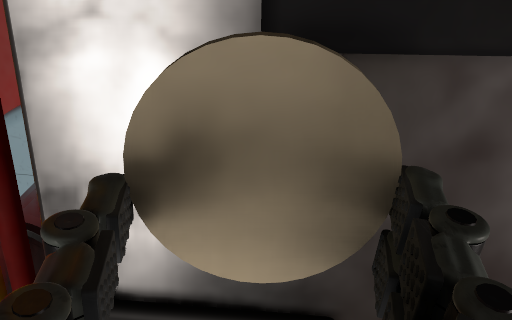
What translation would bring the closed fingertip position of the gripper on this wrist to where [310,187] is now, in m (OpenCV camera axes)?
(0.017, -0.010, -0.006)

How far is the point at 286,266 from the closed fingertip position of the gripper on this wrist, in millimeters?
24

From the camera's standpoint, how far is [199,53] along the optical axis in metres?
0.120

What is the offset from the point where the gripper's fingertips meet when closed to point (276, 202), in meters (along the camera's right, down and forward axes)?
(0.006, -0.005, -0.003)

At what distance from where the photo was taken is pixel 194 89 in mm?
125

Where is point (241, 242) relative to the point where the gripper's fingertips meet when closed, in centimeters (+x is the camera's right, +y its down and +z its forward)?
(-0.6, 1.0, 0.4)

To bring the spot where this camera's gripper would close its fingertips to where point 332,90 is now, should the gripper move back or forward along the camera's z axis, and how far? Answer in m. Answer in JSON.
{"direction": "back", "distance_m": 0.021}

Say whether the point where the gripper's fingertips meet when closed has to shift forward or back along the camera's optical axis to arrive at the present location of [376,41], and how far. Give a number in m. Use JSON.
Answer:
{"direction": "forward", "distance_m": 0.039}

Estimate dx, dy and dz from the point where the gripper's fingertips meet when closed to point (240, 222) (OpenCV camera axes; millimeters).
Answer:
(-6, 2, 1)

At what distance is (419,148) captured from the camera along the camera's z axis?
0.814 ft

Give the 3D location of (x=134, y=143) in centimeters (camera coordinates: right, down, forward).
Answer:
(-3.8, -0.5, 13.3)

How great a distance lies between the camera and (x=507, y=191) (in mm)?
259

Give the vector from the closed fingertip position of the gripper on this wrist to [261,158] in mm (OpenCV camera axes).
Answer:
(1, -20, -10)

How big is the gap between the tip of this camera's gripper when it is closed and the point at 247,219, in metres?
0.004

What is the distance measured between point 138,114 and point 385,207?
8.5cm

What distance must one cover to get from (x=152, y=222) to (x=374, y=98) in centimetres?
8.4

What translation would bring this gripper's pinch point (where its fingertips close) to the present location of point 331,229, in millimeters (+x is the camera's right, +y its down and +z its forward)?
(25, 5, 1)

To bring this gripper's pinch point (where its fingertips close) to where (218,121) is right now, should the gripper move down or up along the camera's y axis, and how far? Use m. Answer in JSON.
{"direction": "up", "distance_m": 0.031}

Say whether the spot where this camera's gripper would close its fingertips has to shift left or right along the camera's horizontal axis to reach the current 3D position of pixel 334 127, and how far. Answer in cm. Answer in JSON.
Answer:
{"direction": "right", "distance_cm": 2.3}

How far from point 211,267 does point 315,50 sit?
0.086m
